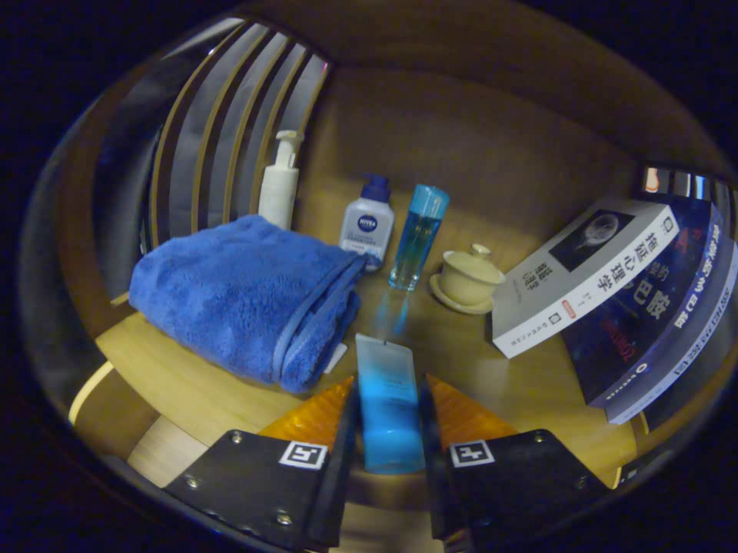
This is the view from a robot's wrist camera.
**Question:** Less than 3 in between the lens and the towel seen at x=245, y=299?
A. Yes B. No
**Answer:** B

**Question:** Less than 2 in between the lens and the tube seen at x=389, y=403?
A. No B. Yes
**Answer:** A

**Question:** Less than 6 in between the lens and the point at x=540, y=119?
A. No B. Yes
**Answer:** A

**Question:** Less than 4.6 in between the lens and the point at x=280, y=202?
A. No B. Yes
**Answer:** A

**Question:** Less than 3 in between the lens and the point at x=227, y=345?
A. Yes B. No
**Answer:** B

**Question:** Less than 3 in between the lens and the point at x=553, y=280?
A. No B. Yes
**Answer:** A

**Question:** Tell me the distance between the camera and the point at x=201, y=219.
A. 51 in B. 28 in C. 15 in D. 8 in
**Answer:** D

